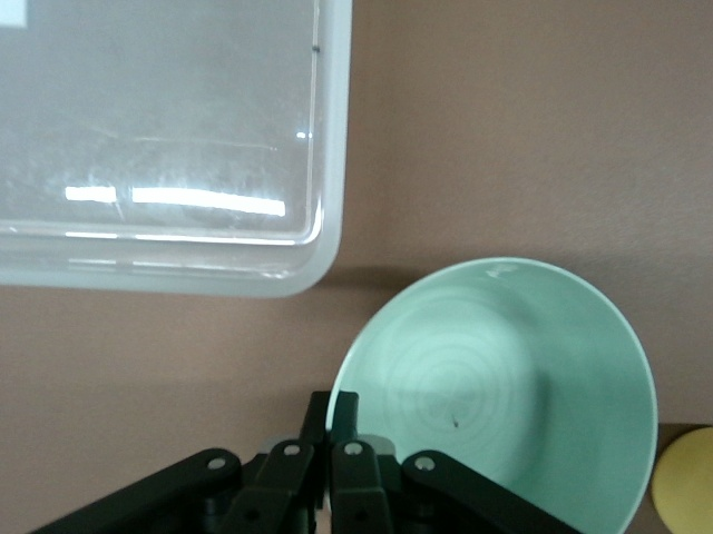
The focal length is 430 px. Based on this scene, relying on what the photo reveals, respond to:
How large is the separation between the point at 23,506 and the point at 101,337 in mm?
86

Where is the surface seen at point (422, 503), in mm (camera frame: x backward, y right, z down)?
(-106, 15, 57)

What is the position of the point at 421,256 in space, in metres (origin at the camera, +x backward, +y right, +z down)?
(-0.196, 0.028, -0.007)

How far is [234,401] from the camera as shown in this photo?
0.647 feet

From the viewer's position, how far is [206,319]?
0.638 ft

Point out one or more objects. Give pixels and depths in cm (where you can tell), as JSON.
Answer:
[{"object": "yellow cup", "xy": [685, 490], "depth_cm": 18.6}, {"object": "bowl", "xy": [514, 388], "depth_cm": 18.8}, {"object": "clear box", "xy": [323, 221]}]

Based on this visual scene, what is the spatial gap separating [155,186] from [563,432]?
202mm

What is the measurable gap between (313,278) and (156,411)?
94 millimetres

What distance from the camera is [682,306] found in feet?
0.659

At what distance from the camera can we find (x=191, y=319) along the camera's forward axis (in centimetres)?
19.4

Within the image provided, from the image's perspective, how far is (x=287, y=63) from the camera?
18.8 centimetres

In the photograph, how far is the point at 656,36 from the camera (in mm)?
193

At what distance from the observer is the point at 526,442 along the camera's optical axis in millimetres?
186

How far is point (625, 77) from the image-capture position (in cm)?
19.4

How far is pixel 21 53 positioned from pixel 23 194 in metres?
0.060
